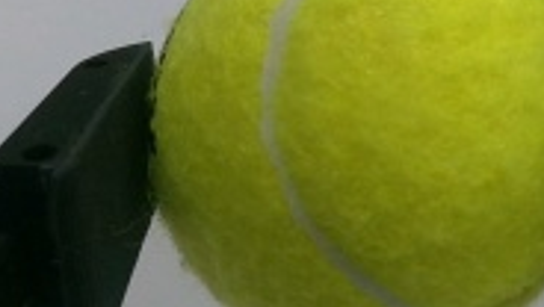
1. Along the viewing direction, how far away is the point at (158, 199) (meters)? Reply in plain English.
The depth of the point at (158, 199) is 0.103 meters.
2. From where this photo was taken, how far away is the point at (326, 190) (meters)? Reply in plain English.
Relative to the camera, the point at (326, 190) sits at a depth of 0.081 meters.
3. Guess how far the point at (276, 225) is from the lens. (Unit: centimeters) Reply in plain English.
Seen from the camera, the point at (276, 225) lies at a depth of 8.5 centimeters.
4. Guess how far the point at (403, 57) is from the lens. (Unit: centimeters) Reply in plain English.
In camera coordinates, the point at (403, 57) has a depth of 7.8 centimeters.
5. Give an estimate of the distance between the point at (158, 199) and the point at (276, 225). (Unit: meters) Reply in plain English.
As the crow flies, the point at (158, 199) to the point at (276, 225) is 0.026 meters.
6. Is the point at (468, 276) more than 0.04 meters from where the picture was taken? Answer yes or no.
yes
